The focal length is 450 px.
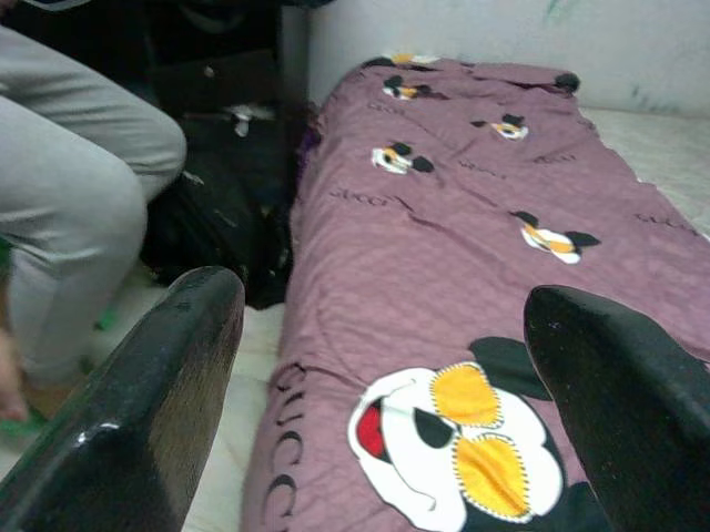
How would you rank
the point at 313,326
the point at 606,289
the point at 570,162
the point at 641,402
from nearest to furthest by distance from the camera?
the point at 641,402 → the point at 313,326 → the point at 606,289 → the point at 570,162

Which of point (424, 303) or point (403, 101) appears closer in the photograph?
point (424, 303)

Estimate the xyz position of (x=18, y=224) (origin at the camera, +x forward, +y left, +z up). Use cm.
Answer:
(53.9, 40.0, 5.0)

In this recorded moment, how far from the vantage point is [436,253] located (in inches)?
25.67

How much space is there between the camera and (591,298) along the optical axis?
87mm

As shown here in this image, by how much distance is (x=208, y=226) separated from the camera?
1.038 metres

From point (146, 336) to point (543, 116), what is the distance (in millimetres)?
1236

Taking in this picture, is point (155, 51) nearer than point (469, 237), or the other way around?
point (469, 237)

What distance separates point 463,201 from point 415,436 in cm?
46.9

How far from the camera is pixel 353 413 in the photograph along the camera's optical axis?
44.1 cm

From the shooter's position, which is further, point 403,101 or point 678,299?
point 403,101

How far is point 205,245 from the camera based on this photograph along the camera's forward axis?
41.51 inches

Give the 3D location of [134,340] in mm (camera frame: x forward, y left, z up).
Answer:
(67, 33, -11)

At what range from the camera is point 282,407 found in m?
0.477

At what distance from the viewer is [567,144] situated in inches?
39.61

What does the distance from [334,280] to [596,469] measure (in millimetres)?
522

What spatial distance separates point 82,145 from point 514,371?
58.6cm

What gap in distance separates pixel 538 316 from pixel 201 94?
1112 millimetres

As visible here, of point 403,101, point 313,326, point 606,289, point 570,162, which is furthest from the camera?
point 403,101

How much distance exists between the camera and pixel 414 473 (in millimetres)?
392

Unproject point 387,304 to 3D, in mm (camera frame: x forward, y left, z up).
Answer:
(561, -39, -47)

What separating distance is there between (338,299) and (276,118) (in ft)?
2.269

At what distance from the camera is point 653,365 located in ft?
0.211
